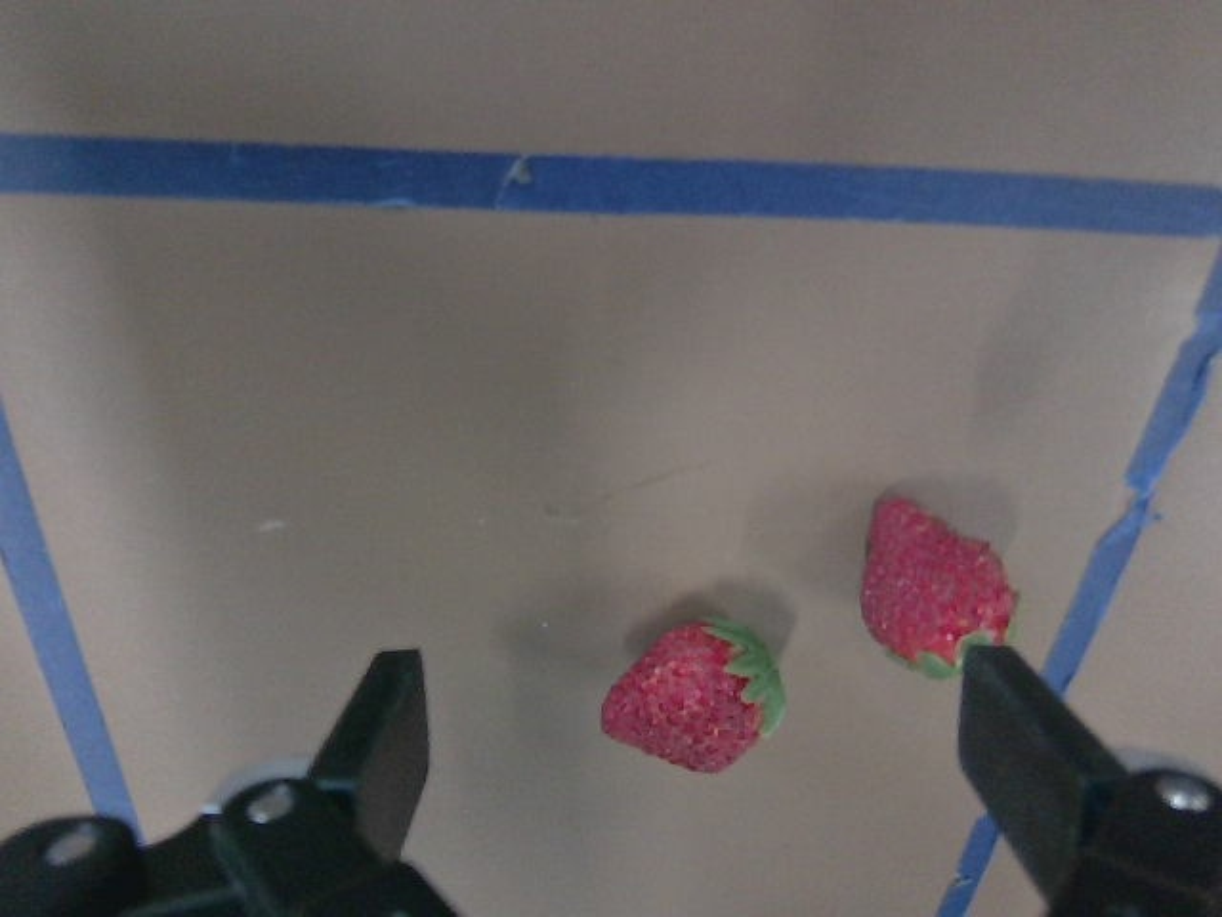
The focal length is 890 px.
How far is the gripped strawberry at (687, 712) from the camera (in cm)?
18.8
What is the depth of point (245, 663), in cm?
20.2
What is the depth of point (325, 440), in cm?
17.4
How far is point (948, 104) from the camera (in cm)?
15.1
